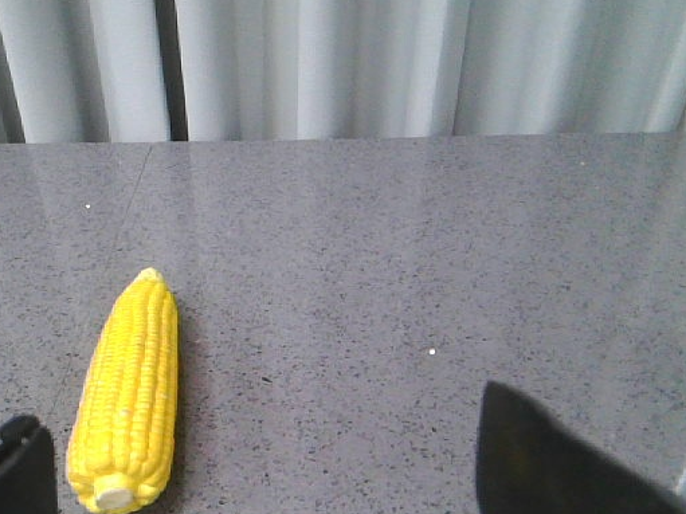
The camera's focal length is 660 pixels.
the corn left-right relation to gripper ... Left
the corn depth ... 30 centimeters
